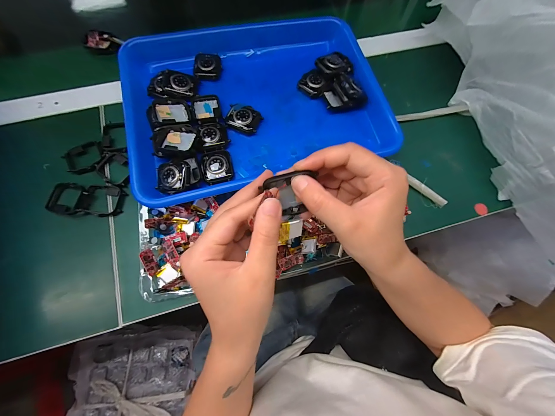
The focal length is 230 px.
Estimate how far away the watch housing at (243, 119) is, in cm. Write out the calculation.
Edge pixels: (228, 111), (258, 126)
Real span ≈ 4.4 cm
Span in pixels = sqrt((258 - 228)^2 + (126 - 111)^2) = 34 px
Depth = focal length * real span / span in pixels = 230 * 4.4 / 34 = 29.8 cm
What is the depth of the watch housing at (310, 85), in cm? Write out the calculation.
Edge pixels: (303, 74), (323, 93)
Real span ≈ 3.8 cm
Span in pixels = sqrt((323 - 303)^2 + (93 - 74)^2) = 28 px
Depth = focal length * real span / span in pixels = 230 * 3.8 / 28 = 31.2 cm
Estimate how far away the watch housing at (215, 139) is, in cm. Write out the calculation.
Edge pixels: (198, 140), (229, 140)
Real span ≈ 4.0 cm
Span in pixels = 229 - 198 = 31 px
Depth = focal length * real span / span in pixels = 230 * 4.0 / 31 = 29.7 cm
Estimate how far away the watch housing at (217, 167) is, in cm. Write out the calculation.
Edge pixels: (213, 151), (220, 183)
Real span ≈ 4.0 cm
Span in pixels = sqrt((220 - 213)^2 + (183 - 151)^2) = 33 px
Depth = focal length * real span / span in pixels = 230 * 4.0 / 33 = 27.9 cm
